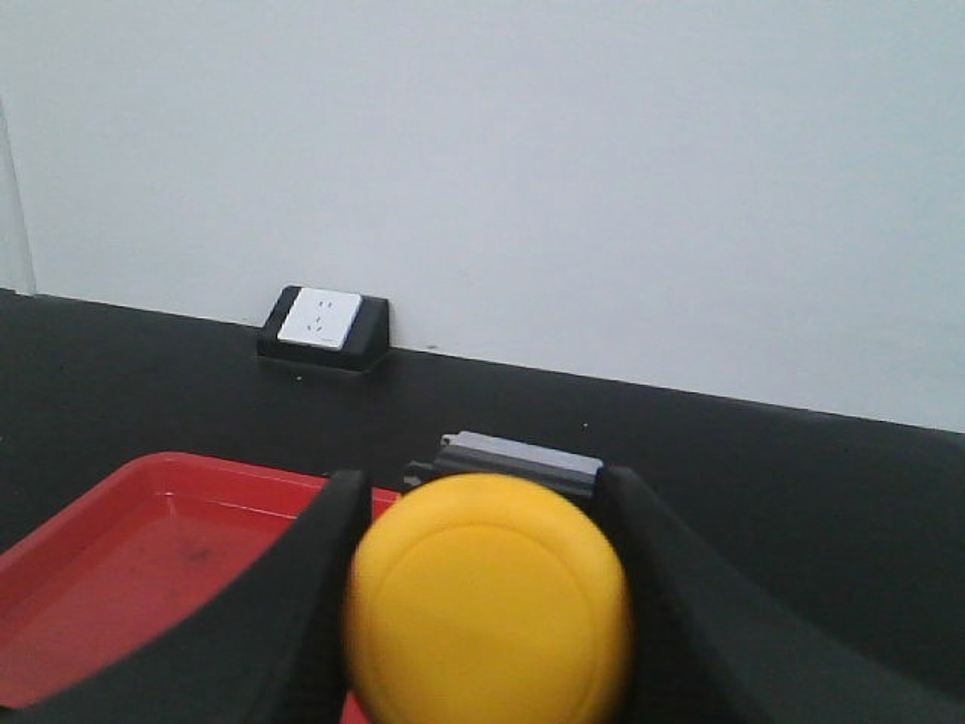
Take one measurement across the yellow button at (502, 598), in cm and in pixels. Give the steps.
Real size ≈ 3.8 cm
Opposite edges: (347, 598), (628, 598)
Apparent size = 628 - 347 = 281 px
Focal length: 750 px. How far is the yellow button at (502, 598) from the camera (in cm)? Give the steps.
Depth = focal length × real size / apparent size = 750 × 3.8 / 281 = 10.1 cm
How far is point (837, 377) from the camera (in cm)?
85.7
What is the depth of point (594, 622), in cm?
9.4
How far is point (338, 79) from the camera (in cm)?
88.0
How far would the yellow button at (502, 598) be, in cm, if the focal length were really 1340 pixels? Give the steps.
Depth = focal length × real size / apparent size = 1340 × 3.8 / 281 = 18.1 cm
